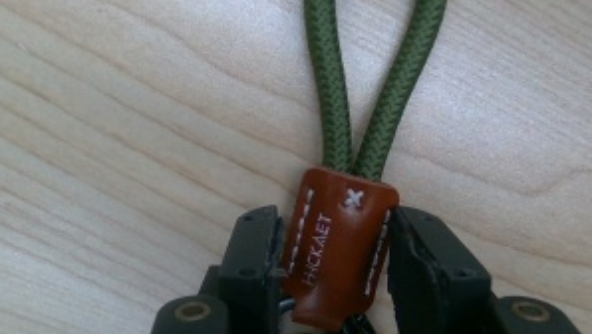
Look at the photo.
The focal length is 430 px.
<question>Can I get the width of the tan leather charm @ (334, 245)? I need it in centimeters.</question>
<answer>Looks like 2.0 cm.</answer>
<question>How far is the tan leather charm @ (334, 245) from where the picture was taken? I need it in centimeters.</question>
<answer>The camera is 8.7 cm from the tan leather charm @ (334, 245).</answer>
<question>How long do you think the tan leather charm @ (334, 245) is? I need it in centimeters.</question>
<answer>3.1 cm, roughly.</answer>
